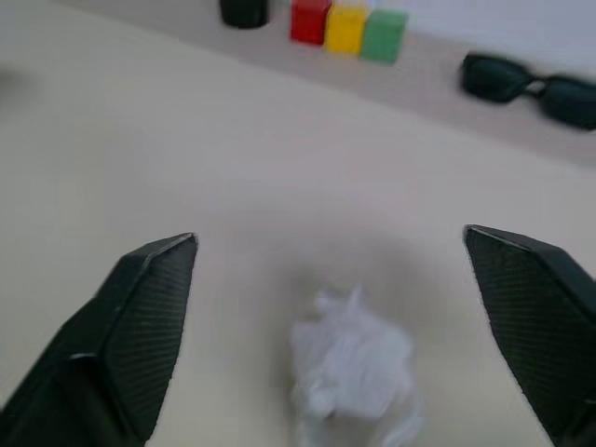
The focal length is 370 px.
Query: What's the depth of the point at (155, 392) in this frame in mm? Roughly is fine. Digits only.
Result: 71
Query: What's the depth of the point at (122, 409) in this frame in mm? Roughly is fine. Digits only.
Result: 61
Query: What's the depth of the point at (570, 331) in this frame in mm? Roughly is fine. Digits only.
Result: 63
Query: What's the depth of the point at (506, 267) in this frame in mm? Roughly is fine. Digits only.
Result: 82
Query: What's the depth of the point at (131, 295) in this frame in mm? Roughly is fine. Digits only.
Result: 65
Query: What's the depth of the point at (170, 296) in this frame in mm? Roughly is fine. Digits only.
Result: 81
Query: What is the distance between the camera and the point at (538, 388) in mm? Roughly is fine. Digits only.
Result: 70
